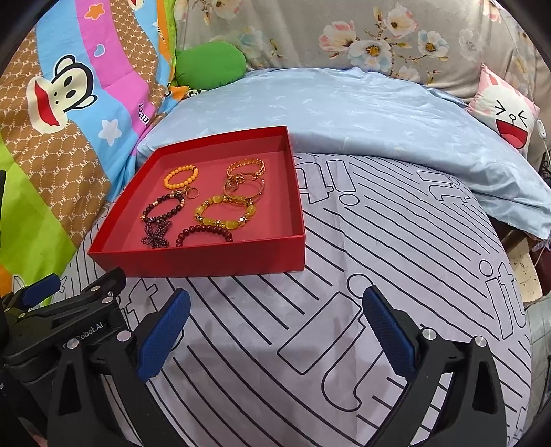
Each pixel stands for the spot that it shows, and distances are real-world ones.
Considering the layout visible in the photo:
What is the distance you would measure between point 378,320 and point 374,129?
0.364 meters

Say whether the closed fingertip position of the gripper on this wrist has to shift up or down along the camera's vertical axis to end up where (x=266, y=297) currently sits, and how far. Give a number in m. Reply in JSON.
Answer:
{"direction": "down", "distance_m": 0.021}

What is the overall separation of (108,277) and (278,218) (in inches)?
7.21

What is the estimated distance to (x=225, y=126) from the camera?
0.369m

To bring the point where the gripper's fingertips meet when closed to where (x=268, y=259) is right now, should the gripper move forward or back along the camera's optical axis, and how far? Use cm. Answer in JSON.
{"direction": "forward", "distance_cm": 4.8}

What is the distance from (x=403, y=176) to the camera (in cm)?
28.1

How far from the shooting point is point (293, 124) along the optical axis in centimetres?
35.3

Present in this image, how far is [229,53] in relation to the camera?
0.725 meters

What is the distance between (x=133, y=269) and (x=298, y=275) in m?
0.173

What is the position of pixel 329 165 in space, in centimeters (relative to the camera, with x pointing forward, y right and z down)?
(30.6, 7.9, -9.9)

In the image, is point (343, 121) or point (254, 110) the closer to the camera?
point (343, 121)

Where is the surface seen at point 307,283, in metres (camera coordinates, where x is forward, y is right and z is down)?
(0.186, 0.028, 0.047)

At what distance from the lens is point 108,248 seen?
0.682 feet

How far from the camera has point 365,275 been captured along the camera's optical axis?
18.4 cm

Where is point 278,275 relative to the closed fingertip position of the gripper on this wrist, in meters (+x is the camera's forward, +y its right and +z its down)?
(0.065, 0.000, 0.005)

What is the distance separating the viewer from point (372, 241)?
20.9cm

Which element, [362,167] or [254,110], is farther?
[254,110]

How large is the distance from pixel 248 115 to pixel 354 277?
38.8 centimetres

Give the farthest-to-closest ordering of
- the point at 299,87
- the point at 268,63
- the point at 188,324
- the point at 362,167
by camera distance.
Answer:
the point at 268,63 → the point at 299,87 → the point at 362,167 → the point at 188,324

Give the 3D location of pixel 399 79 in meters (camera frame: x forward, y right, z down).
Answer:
(0.734, 0.617, -0.764)

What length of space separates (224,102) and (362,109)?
0.372 m

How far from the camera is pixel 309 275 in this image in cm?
19.1

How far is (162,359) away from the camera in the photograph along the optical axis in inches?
2.57

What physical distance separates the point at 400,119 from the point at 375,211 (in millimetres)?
312

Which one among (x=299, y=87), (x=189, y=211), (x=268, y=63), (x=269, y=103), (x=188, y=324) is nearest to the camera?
(x=188, y=324)

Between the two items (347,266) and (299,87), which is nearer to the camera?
(347,266)

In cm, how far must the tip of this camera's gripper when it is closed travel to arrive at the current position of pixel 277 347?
5.9
